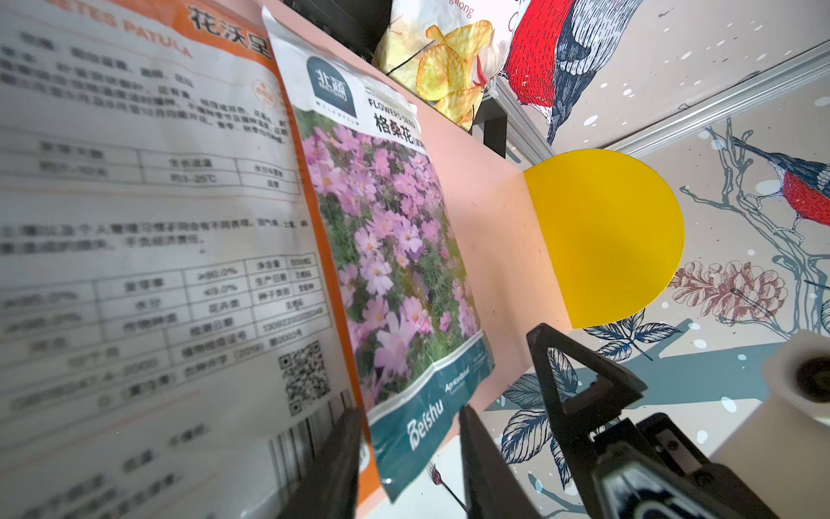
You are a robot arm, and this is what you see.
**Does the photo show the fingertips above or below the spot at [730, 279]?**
Below.

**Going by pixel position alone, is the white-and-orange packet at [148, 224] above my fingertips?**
Yes.

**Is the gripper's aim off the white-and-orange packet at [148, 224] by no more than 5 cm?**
No.

